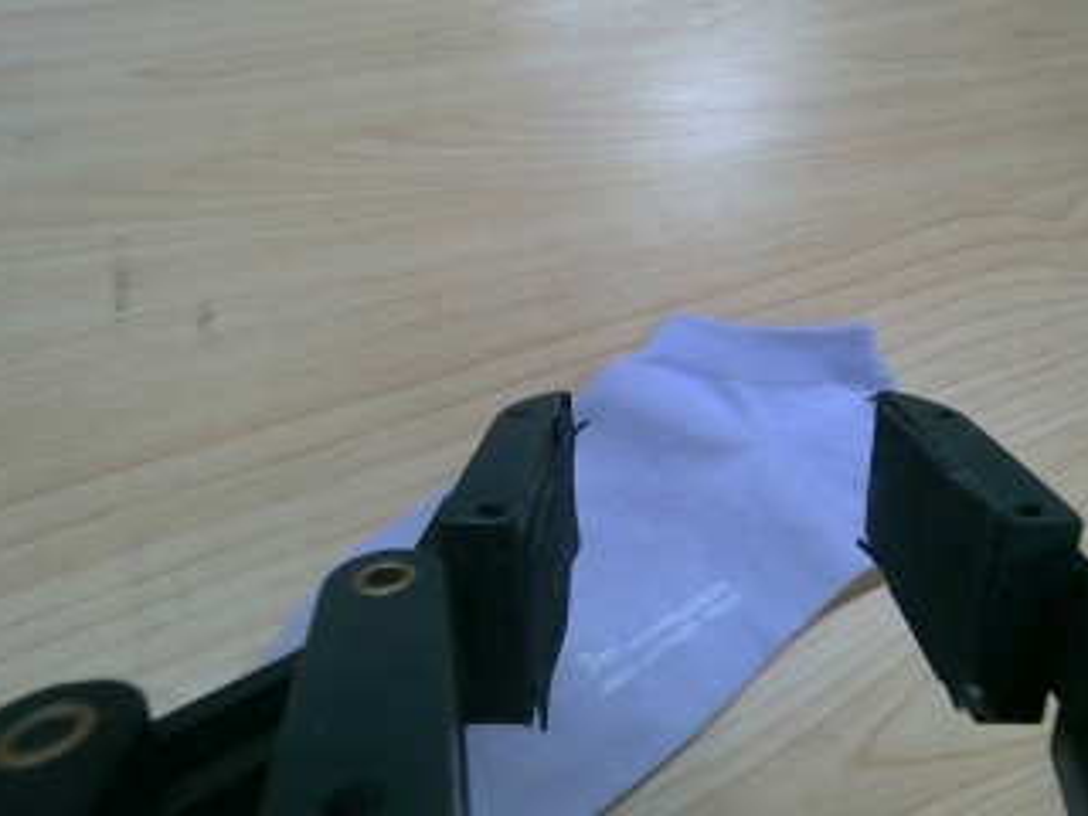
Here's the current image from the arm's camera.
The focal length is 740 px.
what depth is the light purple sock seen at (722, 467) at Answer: 19.0 centimeters
